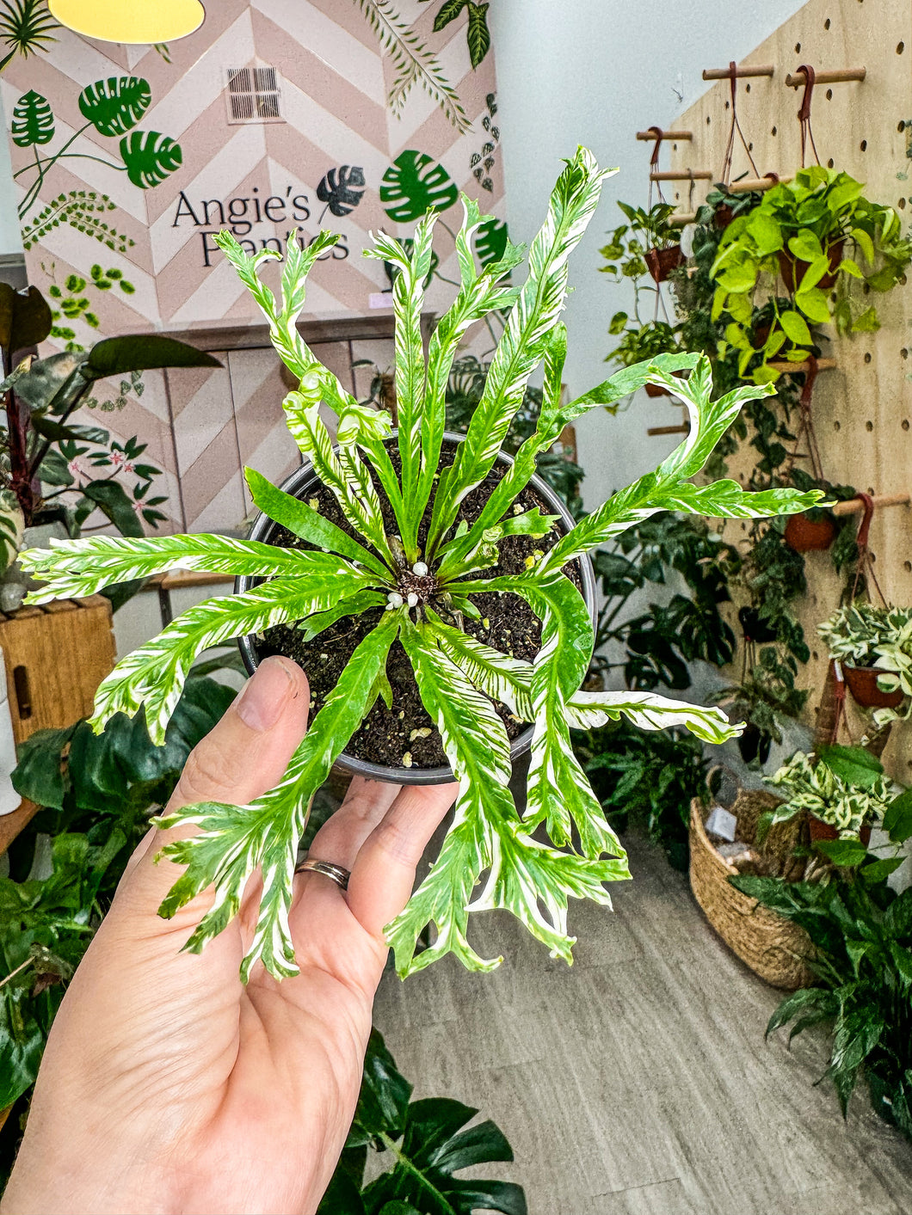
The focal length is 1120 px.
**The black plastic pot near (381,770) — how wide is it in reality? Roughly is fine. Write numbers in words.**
ten centimetres

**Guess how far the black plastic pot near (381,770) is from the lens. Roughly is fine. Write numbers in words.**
thirty-two centimetres

